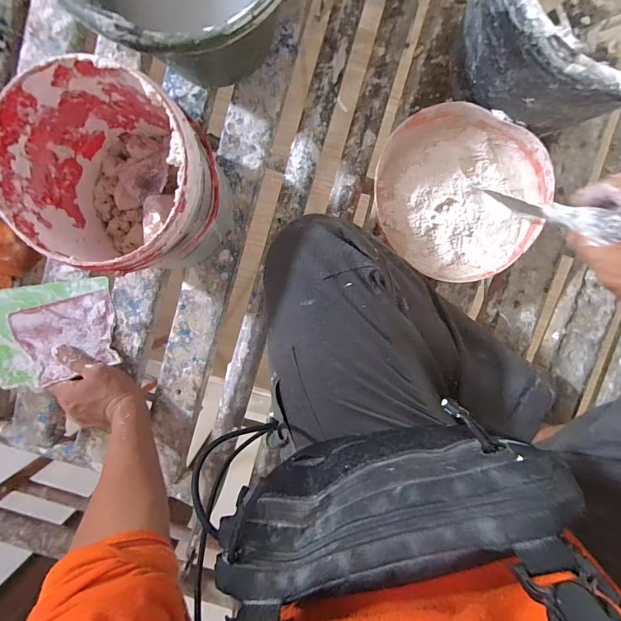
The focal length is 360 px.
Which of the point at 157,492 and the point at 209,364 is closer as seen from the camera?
the point at 157,492

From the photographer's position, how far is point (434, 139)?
18.43 inches

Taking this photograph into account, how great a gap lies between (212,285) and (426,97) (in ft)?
1.272

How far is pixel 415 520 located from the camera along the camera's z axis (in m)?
0.225

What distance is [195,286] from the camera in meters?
0.508

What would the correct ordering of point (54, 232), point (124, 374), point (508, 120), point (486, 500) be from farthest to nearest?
point (124, 374) > point (508, 120) > point (54, 232) > point (486, 500)

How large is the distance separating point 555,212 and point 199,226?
0.354 m

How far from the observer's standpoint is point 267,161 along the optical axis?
1.678 feet

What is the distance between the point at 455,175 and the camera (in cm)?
47.8

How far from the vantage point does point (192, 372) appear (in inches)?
20.32

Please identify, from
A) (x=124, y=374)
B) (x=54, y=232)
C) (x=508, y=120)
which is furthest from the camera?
(x=124, y=374)

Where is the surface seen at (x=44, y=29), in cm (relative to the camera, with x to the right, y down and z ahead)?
(-35.7, -37.6, 47.9)

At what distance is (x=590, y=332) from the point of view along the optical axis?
0.514 metres

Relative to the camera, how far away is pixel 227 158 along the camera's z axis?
0.486 meters

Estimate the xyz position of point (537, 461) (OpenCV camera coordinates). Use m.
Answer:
(0.136, 0.091, 0.220)

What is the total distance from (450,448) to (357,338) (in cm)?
14.0

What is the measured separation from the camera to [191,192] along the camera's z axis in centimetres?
31.9

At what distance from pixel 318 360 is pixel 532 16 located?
326mm

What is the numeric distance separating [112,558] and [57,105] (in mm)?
413

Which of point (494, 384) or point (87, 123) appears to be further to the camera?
point (494, 384)

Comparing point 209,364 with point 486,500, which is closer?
point 486,500

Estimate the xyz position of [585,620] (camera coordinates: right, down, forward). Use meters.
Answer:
(0.128, 0.145, 0.171)

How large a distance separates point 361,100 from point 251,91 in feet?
0.488
